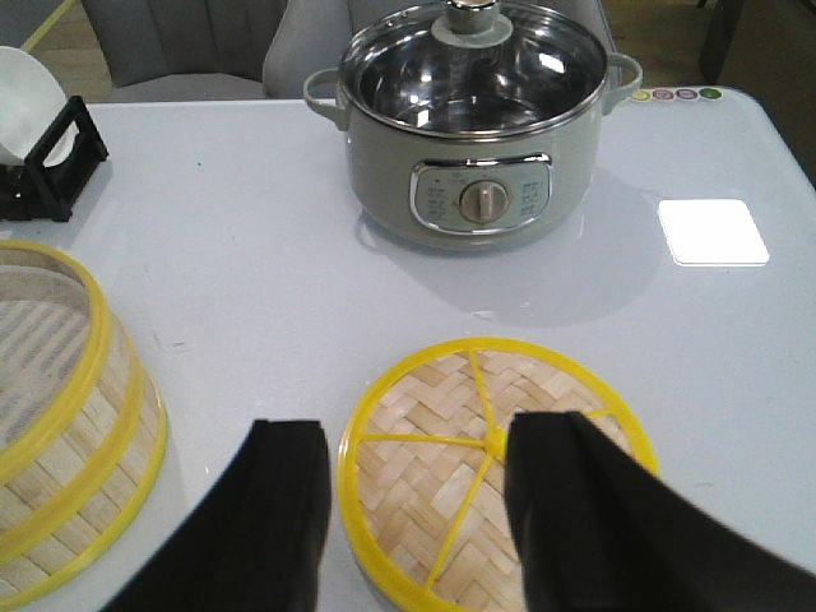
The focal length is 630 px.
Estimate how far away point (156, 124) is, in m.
0.791
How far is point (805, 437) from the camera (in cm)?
46.6
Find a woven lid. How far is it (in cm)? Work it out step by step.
Location: (421, 468)
Edge pixels: (371, 578), (575, 364)
Span in pixels = sqrt((575 - 371)**2 + (578 - 364)**2) = 296 px
Real span ~ 21.9 cm
Distance from the camera = focal length * real span / span in pixels = 630 * 21.9 / 296 = 46.6 cm
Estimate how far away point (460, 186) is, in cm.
51.9
